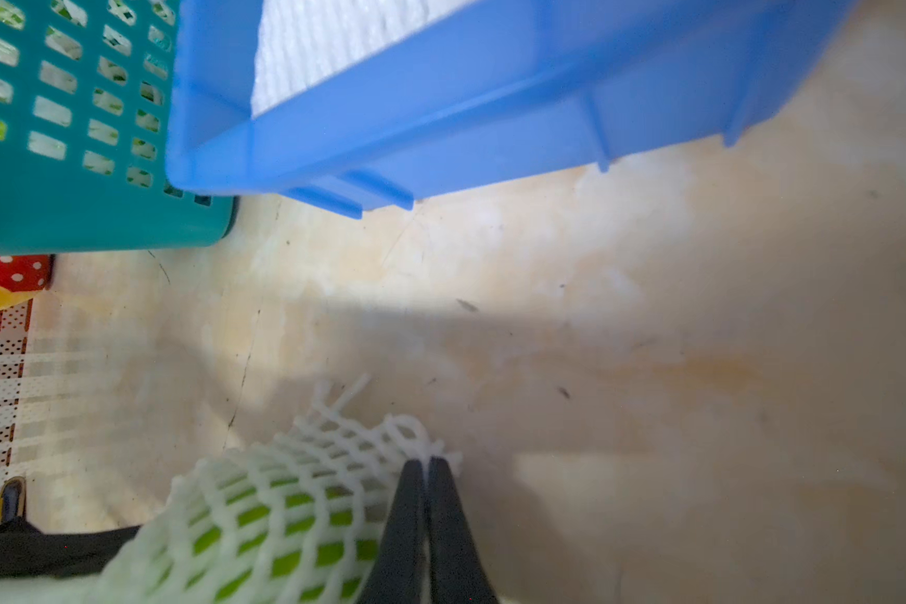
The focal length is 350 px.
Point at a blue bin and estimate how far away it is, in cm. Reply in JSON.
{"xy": [643, 85], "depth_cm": 5.8}
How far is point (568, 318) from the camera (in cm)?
9.0
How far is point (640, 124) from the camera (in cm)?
7.1
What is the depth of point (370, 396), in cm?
12.3
